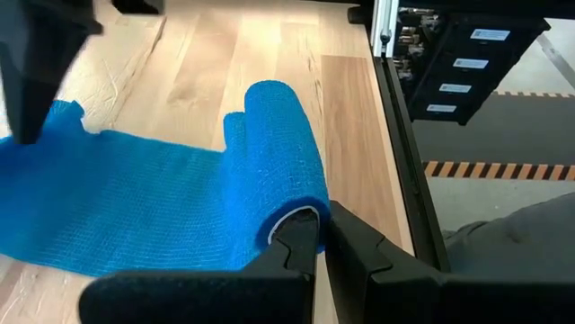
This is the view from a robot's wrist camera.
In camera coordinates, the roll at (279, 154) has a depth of 11.6cm.
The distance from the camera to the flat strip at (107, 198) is 19.3cm.
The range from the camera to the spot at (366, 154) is 22.9cm.
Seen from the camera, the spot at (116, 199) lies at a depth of 19.3cm.
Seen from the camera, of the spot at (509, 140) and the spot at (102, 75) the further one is the spot at (509, 140).
